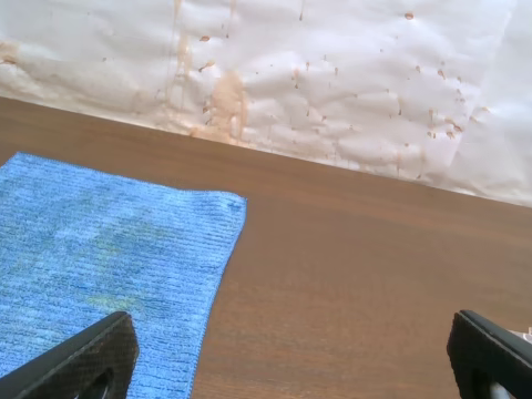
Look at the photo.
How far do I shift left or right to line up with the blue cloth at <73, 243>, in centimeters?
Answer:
21.7 left
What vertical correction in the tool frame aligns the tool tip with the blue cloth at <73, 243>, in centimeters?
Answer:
11.7 down
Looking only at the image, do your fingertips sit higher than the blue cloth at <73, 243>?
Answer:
no
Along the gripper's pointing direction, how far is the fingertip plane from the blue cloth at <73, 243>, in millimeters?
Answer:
206
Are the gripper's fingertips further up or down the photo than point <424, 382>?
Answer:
up
